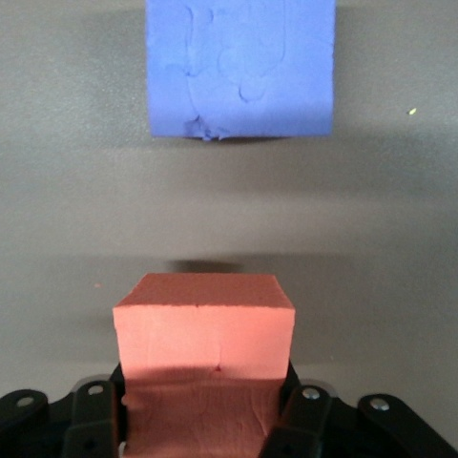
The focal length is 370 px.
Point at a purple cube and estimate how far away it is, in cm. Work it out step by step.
Location: (239, 68)
Edges: (147, 70), (333, 70)
Size in pixels = 333 − 147 = 186 px
Physical size ≈ 6.0 cm
Depth = focal length × physical size ÷ size in pixels = 370 × 6.0 ÷ 186 = 11.9 cm
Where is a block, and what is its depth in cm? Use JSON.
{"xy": [203, 354], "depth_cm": 12.2}
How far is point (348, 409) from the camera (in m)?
0.116
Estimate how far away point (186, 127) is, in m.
0.125
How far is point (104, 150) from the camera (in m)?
0.184
